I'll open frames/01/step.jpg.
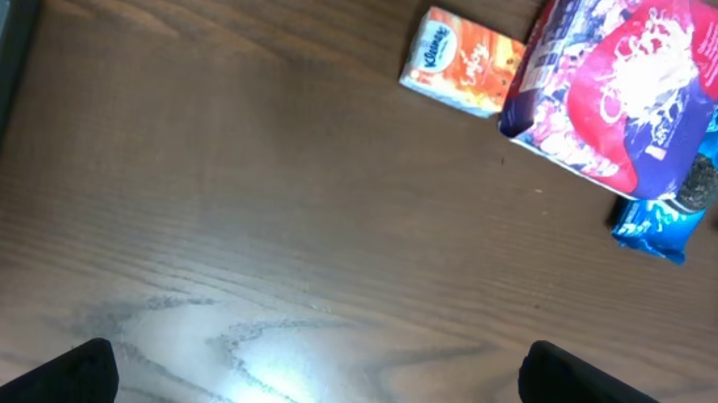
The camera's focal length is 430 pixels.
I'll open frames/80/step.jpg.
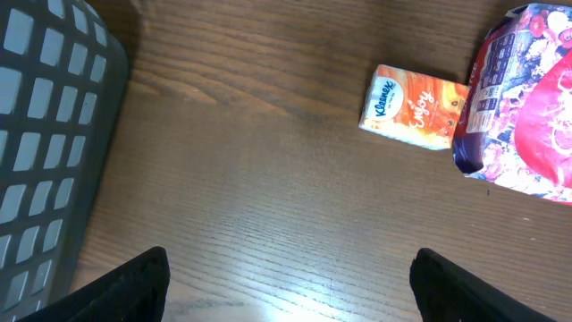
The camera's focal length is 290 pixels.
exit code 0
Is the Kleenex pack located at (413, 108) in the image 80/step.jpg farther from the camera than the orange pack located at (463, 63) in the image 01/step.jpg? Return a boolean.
False
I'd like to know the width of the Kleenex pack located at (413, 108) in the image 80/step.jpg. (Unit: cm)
7 centimeters.
